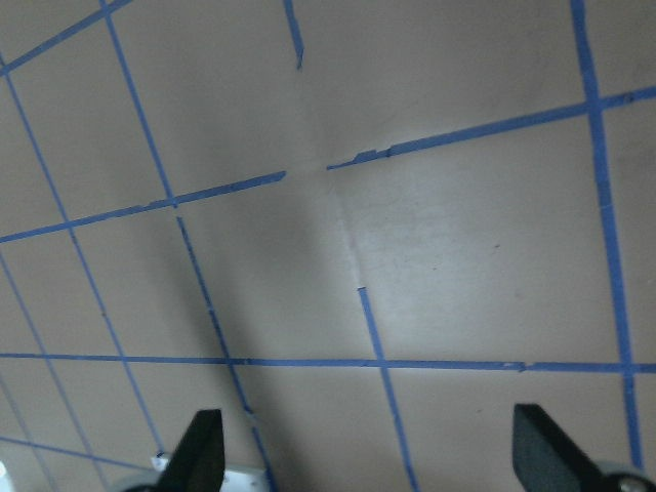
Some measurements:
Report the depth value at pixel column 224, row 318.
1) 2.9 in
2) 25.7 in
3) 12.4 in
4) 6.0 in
2) 25.7 in

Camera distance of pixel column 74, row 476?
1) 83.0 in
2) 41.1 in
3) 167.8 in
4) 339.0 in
2) 41.1 in

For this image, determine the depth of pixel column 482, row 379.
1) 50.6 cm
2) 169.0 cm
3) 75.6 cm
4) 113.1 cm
1) 50.6 cm

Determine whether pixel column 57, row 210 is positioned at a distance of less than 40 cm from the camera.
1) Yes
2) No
2) No

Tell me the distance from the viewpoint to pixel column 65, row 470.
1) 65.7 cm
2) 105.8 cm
2) 105.8 cm

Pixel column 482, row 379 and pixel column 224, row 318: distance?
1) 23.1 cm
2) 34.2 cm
2) 34.2 cm

